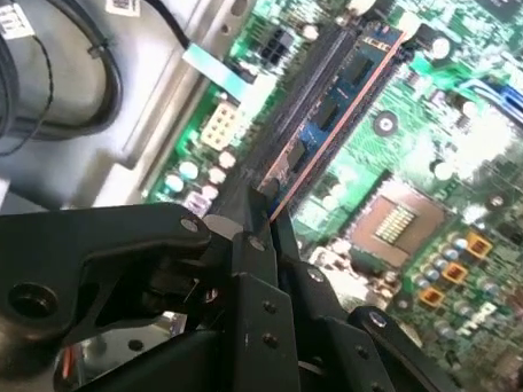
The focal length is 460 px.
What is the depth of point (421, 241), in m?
0.242
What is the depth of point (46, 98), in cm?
22.0
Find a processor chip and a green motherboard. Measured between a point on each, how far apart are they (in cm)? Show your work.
Processor chip: at (397, 220), depth ~ 23.7 cm
Green motherboard: at (445, 218), depth ~ 23.5 cm
Offset in the image plane ~ 2.5 cm
Depth offset = 23.7 - 23.5 = 0.2 cm
Straight-line distance = sqrt(offset in the image plane**2 + depth offset**2) = sqrt(2.5**2 + 0.2**2) = 2.5 cm
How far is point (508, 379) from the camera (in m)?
0.275
